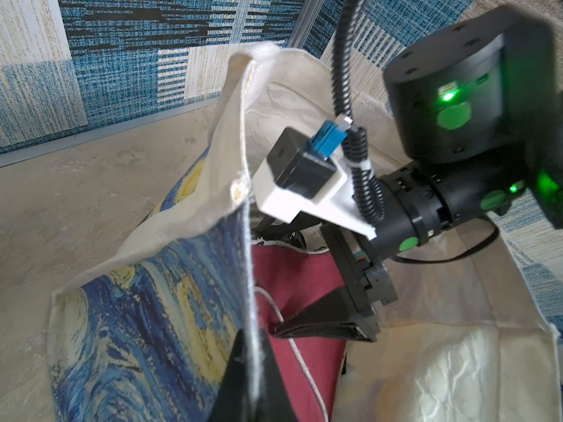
For the point at (160, 132) and the point at (20, 344), which is farther from the camera?
Answer: point at (160, 132)
hey which is further back, the point at (531, 40) or the point at (14, 158)
Answer: point at (14, 158)
How far into the scene is the point at (80, 241), counting from the camera? Answer in mm.
Answer: 287
What is the distance between the camera and the point at (363, 266)? Answer in mm.
Answer: 175
Let me know the depth of the point at (56, 249). Answer in mm.
Answer: 271
The point at (531, 40) is how far from the point at (80, 241)? Answer in mm.
Answer: 438
what is distance between the point at (14, 158) and the point at (20, 344)
Answer in mm.
Answer: 258
